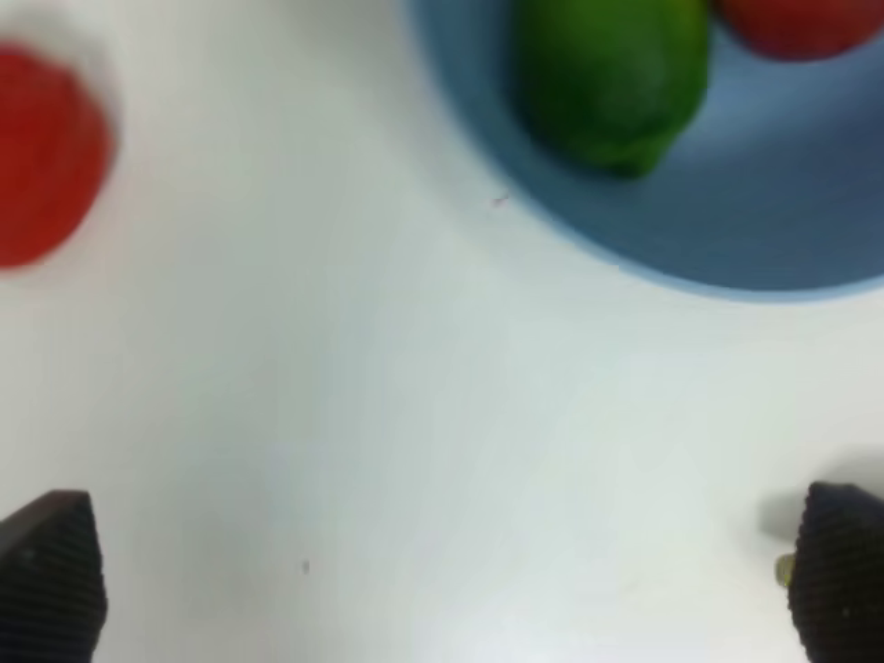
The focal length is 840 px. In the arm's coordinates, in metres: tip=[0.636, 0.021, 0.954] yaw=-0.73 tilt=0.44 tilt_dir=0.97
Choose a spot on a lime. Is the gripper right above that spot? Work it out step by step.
Lime: pixel (615, 69)
Where the gripper would land: (463, 437)
Offset right in the image ≈ 0.046 m
Offset up in the image ≈ 0.118 m
Image right, in the arm's axes = (cos(yaw), sin(yaw)) = (cos(-0.73), sin(-0.73)) = (0.745, -0.667)
Image up, in the arm's axes = (-sin(yaw), cos(yaw)) = (0.667, 0.745)
Move = offset right × image right + offset up × image up = 0.046 × (0.745, -0.667) + 0.118 × (0.667, 0.745) = (0.113, 0.057) m
Goal = tip + move = (0.636, 0.021) + (0.113, 0.057) = (0.749, 0.078) m
Distance to move = √(0.113² + 0.057²) = 0.127 m
Lined up (within 0.02 m)? 0.127 ≥ 0.02, so no
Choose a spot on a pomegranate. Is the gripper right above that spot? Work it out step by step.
Pomegranate: pixel (801, 25)
Where the gripper would land: (463, 437)
Offset right in the image ≈ 0.110 m
Offset up in the image ≈ 0.138 m
Image right, in the arm's axes = (cos(yaw), sin(yaw)) = (cos(-0.73), sin(-0.73)) = (0.745, -0.667)
Image up, in the arm's axes = (-sin(yaw), cos(yaw)) = (0.667, 0.745)
Move = offset right × image right + offset up × image up = 0.110 × (0.745, -0.667) + 0.138 × (0.667, 0.745) = (0.174, 0.029) m
Goal = tip + move = (0.636, 0.021) + (0.174, 0.029) = (0.810, 0.050) m
Distance to move = √(0.174² + 0.029²) = 0.176 m
Lined up (within 0.02 m)? 0.176 ≥ 0.02, so no
